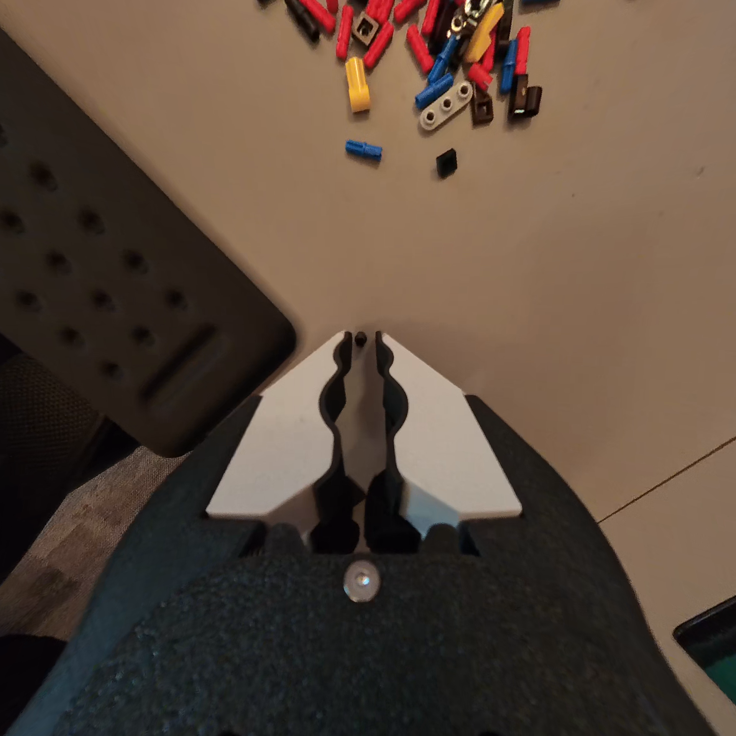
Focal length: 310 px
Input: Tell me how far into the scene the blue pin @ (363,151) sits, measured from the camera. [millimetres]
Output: about 131 mm
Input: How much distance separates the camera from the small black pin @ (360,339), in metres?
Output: about 0.16 m
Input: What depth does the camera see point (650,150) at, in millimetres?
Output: about 135 mm
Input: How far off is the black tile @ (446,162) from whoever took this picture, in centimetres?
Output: about 13 cm
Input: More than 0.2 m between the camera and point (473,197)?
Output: no
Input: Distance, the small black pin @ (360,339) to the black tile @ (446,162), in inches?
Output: about 3 in
